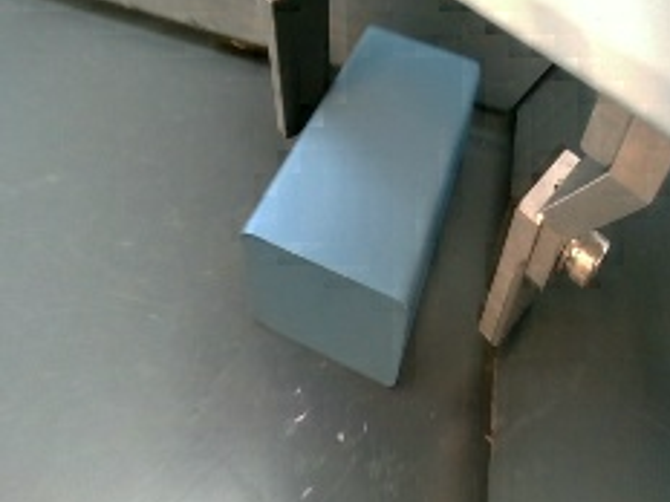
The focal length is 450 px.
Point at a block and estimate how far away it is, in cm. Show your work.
Location: (339, 246)
Opposite edges: (277, 176), (441, 223)
Apparent size = √((441 − 277)² + (223 − 176)²) = 171 px
True size ≈ 5.1 cm
Depth = focal length × true size / apparent size = 450 × 5.1 / 171 = 13.4 cm
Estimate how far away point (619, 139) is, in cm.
9.2
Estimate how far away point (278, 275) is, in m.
0.13
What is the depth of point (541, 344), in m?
0.13
